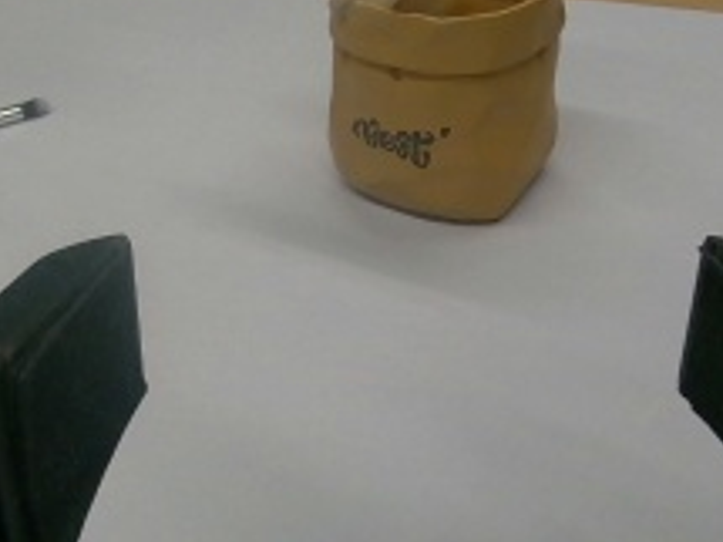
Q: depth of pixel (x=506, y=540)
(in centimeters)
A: 17.0 cm
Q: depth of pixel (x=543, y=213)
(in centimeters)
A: 26.1 cm
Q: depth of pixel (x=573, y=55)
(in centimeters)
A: 35.3 cm
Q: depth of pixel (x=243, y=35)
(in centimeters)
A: 41.6 cm
